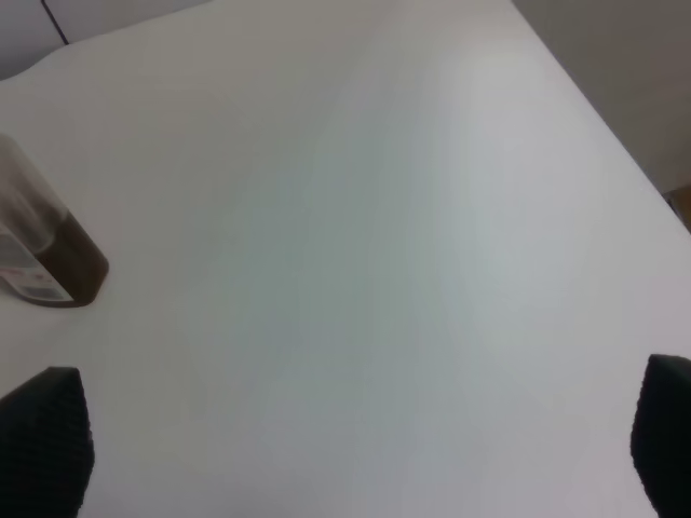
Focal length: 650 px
Checking alignment with the bottle at [54, 267]: does the arm go left or right?
Answer:
left
Moving forward 57 centimetres along where it's aimed, does the hand stay short of the bottle at [54, 267]? Reply YES or NO.
Answer:
NO
